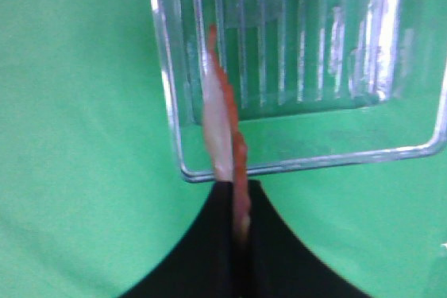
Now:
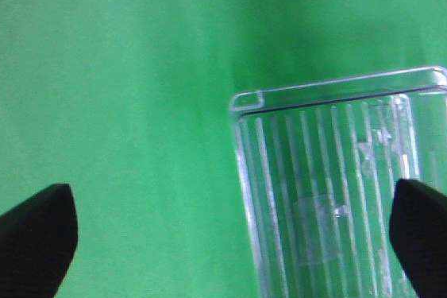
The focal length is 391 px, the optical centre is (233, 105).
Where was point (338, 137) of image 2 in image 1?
out of view
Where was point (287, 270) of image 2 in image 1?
[208, 32]
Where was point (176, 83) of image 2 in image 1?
out of view
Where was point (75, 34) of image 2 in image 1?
out of view
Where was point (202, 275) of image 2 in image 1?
[85, 33]
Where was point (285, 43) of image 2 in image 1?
out of view
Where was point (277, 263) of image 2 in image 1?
[194, 21]
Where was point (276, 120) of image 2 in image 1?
out of view
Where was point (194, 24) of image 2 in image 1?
out of view
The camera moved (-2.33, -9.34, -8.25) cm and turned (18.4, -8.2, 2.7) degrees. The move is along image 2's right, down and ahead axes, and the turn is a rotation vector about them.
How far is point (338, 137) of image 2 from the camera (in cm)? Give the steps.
In image 1: out of view, so can't triangulate
Depth ≈ 28.5 cm
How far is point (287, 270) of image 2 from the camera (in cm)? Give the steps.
In image 1: (208, 32)
Lens distortion: small
Without the rotation = (208, 32) rotated by (-18.4, 8.2, -2.7) degrees = (264, 159)
Disparity in y = 159 - 270 = -111 px
Pixels from centre = 159 - 105 = 54 px
Depth = (focal length · move down - pixels from centre · move ahead) / disparity = (391 · (-9.34) - 54 · (-8.25)) / (-111) = (-3651.94 - (-445.5)) / (-111) = -3206.44 / (-111) = 28.9 cm
